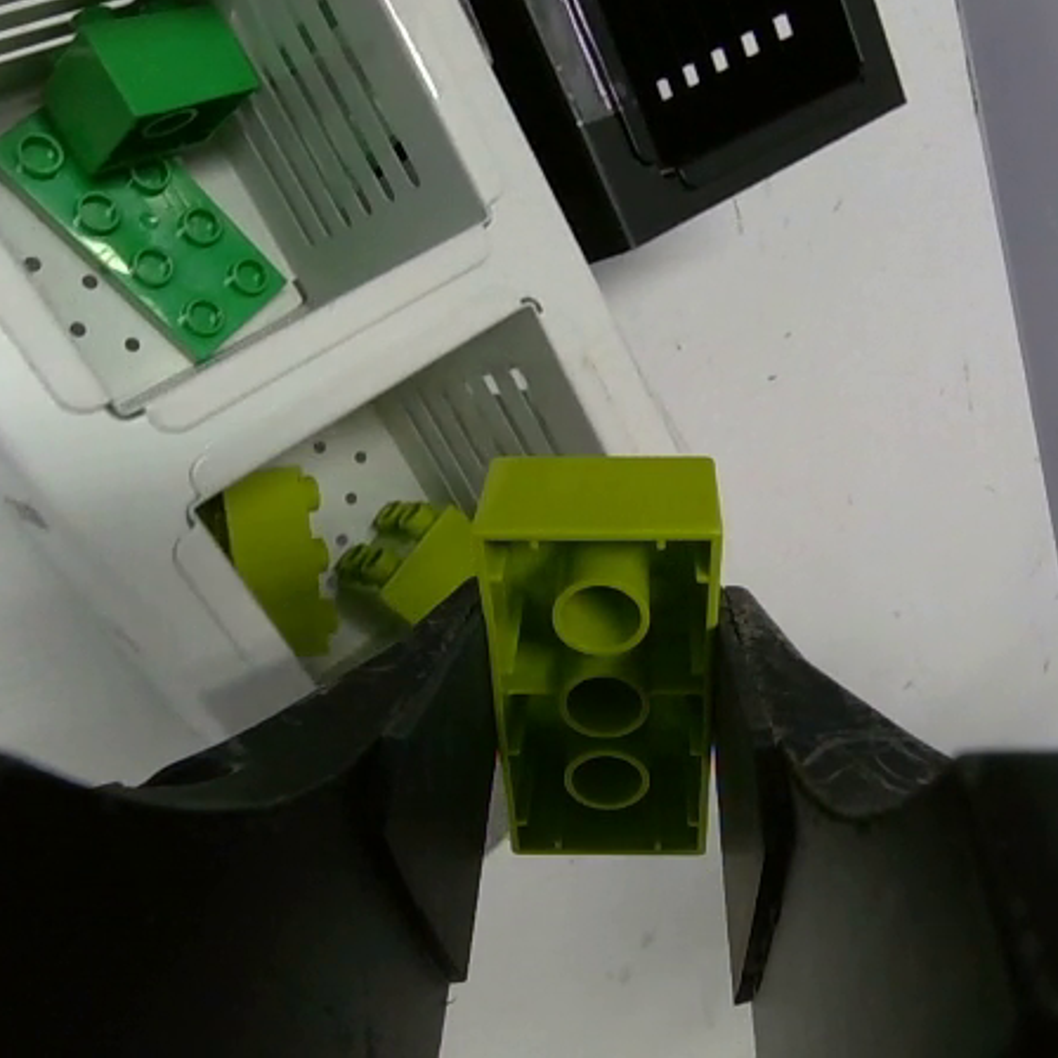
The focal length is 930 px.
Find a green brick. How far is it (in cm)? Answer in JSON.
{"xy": [142, 225], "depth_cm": 22.4}
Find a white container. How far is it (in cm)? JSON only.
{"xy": [447, 338], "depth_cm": 17.0}
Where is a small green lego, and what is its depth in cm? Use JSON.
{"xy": [598, 549], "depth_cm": 12.2}
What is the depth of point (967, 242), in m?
0.484
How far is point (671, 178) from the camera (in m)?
0.202
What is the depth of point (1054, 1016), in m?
0.031
